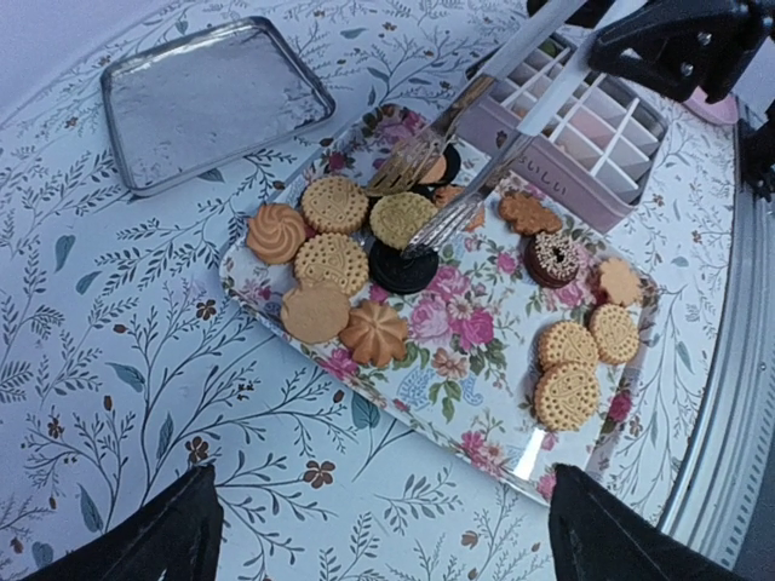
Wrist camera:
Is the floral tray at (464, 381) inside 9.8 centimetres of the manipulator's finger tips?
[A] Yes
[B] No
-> B
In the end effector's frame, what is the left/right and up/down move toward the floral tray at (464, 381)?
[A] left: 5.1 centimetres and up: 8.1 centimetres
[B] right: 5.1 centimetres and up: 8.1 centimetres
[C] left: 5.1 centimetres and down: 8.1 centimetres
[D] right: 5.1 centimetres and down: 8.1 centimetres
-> D
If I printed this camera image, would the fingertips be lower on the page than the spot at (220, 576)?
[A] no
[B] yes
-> A
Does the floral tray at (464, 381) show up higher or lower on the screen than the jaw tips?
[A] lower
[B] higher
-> B
